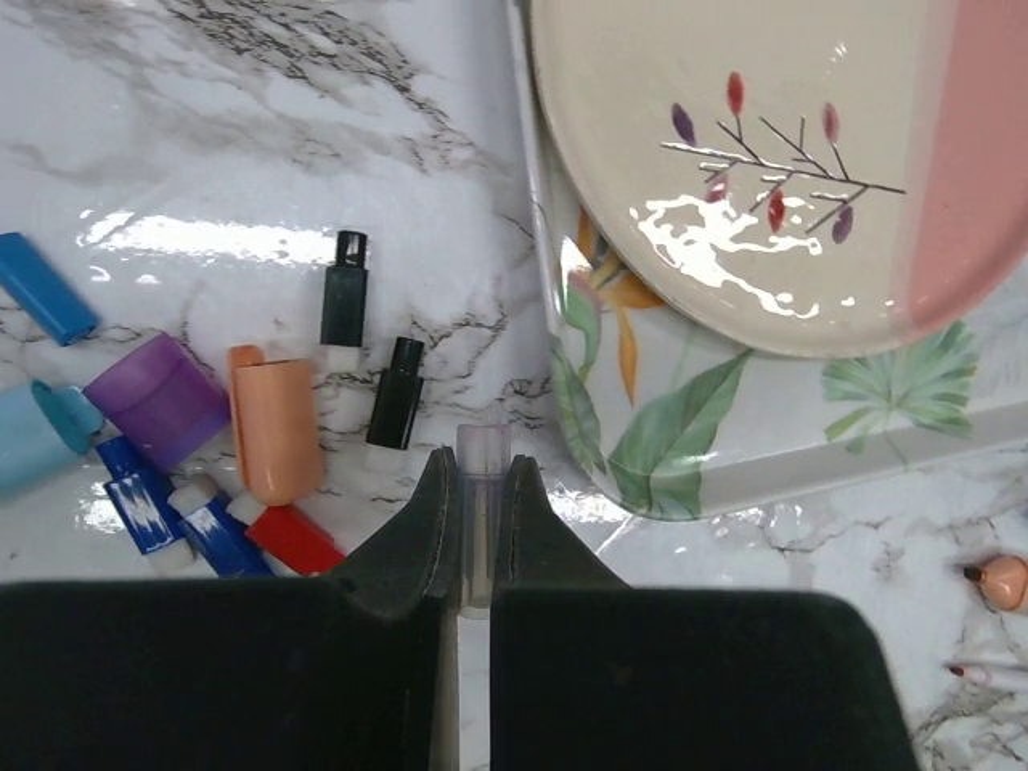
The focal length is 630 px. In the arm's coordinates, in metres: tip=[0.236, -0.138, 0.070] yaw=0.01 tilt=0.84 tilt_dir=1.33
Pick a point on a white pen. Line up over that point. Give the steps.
White pen: at (1004, 678)
Where the gripper would land: (452, 439)
Gap right in the picture ≈ 0.244 m
Gap up in the picture ≈ -0.117 m
Picture right, in the arm's axes = (cos(yaw), sin(yaw)) = (cos(0.01), sin(0.01)) = (1.000, 0.010)
Picture up, in the arm's axes = (-sin(yaw), cos(yaw)) = (-0.010, 1.000)
Move = gap right × picture right + gap up × picture up = 0.244 × (1.000, 0.010) + (-0.117) × (-0.010, 1.000) = (0.245, -0.115) m
Goal = tip + move = (0.236, -0.138) + (0.245, -0.115) = (0.481, -0.253) m
Distance to move = √(0.245² + (-0.115)²) = 0.271 m
Lined up already (within 0.02 m)? 0.271 ≥ 0.02, so no
